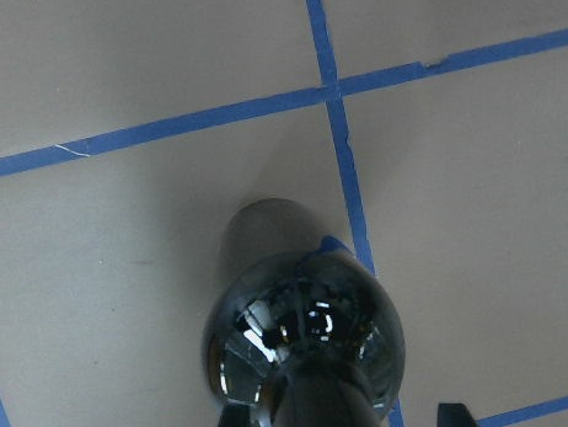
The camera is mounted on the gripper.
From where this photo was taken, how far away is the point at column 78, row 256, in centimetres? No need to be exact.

34cm

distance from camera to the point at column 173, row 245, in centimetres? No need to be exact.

34cm

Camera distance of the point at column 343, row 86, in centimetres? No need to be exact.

33cm

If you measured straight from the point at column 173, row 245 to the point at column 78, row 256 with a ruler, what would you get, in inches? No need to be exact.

2in

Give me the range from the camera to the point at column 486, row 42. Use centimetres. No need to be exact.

34cm

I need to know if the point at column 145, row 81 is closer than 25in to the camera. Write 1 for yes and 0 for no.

1

